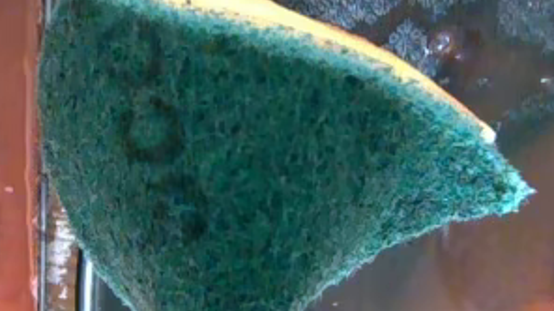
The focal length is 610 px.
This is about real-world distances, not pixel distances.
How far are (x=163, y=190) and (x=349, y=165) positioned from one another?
23mm

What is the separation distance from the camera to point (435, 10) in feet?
0.578

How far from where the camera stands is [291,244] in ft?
0.246

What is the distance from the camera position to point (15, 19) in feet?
0.515

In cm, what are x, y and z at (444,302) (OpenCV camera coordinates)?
(6.2, 5.5, 23.6)

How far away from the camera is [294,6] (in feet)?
0.547

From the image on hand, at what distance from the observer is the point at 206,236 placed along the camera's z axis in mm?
74

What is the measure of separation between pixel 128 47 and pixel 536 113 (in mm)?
163

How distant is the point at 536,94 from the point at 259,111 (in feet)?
0.495

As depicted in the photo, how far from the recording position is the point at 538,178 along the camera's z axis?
0.702 ft

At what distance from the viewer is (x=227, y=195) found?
0.238ft

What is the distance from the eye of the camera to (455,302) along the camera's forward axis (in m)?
0.237

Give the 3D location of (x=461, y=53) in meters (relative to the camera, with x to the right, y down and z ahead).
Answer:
(0.054, -0.030, 0.185)

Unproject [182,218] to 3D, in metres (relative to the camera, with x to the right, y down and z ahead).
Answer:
(-0.012, 0.008, 0.073)

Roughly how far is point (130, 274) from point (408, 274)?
163mm

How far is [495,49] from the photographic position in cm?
18.6
